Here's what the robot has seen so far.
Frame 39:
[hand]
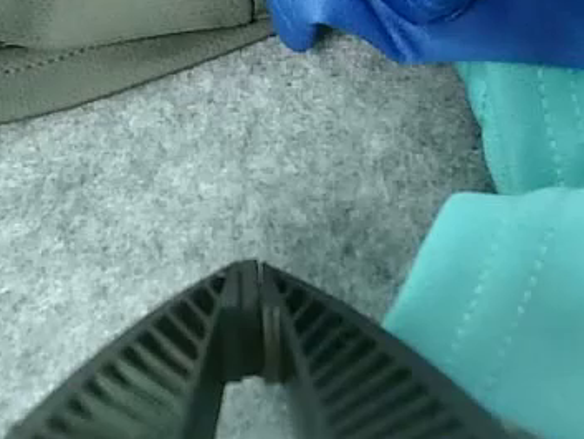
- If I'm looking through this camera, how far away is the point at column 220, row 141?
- 16.3 centimeters
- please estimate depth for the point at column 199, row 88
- 16.6 centimeters
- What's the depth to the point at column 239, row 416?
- 15.0 centimeters
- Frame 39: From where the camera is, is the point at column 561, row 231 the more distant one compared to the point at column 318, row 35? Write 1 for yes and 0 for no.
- 0
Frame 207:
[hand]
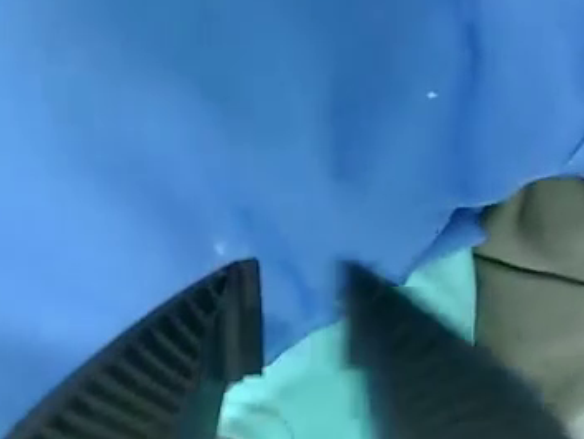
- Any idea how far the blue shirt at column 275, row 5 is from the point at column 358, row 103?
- 2.5 centimeters
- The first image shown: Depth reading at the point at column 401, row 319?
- 12.7 centimeters
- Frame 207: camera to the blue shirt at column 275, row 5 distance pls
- 13.8 centimeters
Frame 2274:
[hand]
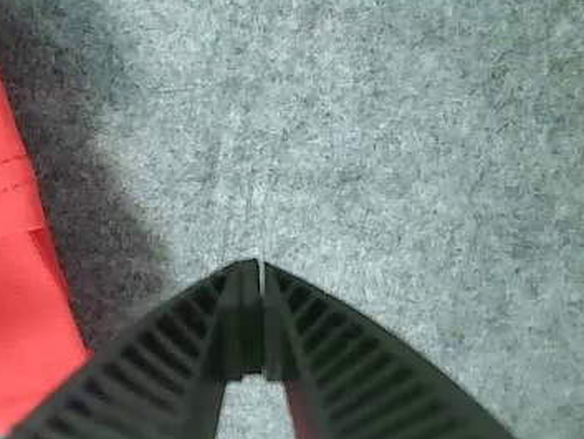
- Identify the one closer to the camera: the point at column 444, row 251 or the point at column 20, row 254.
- the point at column 20, row 254
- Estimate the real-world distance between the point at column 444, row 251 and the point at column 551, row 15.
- 7.8 centimeters
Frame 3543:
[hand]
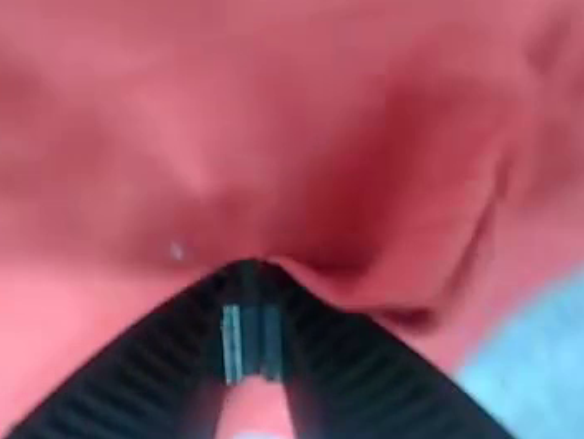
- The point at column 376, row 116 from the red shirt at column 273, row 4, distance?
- 2.5 centimeters
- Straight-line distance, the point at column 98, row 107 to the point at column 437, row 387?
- 5.9 centimeters
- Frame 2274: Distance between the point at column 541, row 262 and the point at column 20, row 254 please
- 15.5 centimeters
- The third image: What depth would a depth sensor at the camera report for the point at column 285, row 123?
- 22.5 centimeters
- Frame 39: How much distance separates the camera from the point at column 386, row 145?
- 16.1 centimeters
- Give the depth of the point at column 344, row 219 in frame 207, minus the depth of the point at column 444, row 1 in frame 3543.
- 5.6 centimeters
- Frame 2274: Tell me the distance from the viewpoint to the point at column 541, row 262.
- 23.9 centimeters
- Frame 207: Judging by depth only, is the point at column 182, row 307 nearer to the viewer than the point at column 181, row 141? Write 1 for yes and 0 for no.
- 1
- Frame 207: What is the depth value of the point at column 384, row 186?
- 15.4 centimeters
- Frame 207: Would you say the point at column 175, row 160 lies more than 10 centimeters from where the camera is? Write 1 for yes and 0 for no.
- 1
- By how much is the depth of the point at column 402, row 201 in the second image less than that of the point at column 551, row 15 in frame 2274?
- 5.9 centimeters
